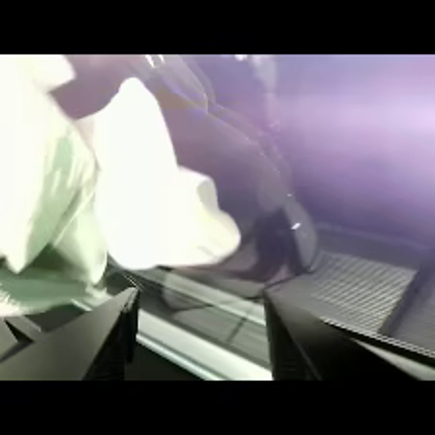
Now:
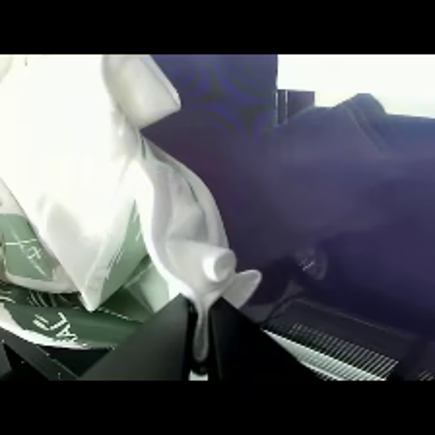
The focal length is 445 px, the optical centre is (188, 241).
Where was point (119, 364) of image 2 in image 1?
on the gripper
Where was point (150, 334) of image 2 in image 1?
on the gripper
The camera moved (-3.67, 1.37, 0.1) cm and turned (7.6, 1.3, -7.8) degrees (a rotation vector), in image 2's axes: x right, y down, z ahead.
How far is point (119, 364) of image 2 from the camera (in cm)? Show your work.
Same point in image 1: it moves with the camera, so can't triangulate
Depth ≈ 10.7 cm
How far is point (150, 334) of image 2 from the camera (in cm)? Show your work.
Same point in image 1: it moves with the camera, so can't triangulate
Depth ≈ 12.3 cm
